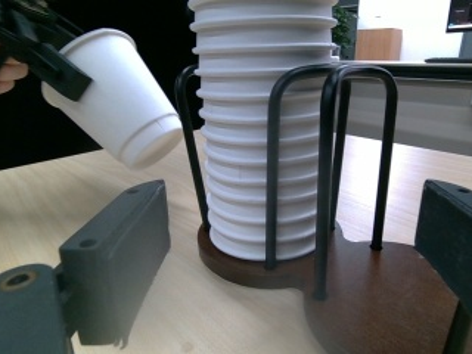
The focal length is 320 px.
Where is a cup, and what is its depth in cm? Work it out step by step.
Position in the image: (123, 112)
Edge pixels: (88, 133), (145, 65)
Size in the image = sqrt((145 - 88)^2 + (133 - 65)^2) = 89 px
Actual size ≈ 7.4 cm
Distance = focal length * actual size / size in the image = 320 * 7.4 / 89 = 26.6 cm
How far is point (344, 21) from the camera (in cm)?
451.1
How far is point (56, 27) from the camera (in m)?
0.292
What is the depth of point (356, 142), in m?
0.520
